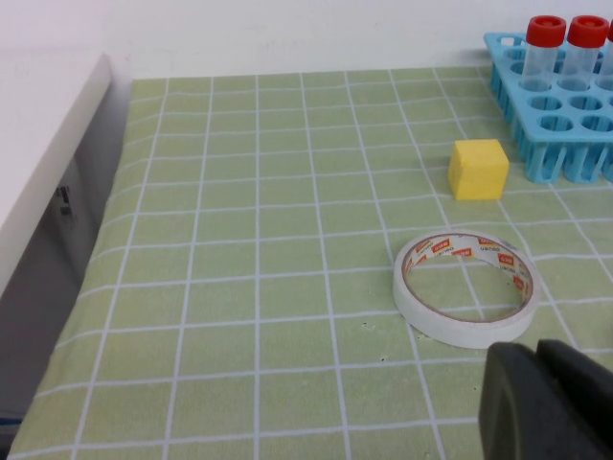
Pick the nearer of point [425, 280] and point [396, 368].
Point [396, 368].
Estimate the camera's range to point [441, 226]. Report lengths in inches.
19 in.
depth from camera for point [421, 446]
Report lengths in inches.
13 in.
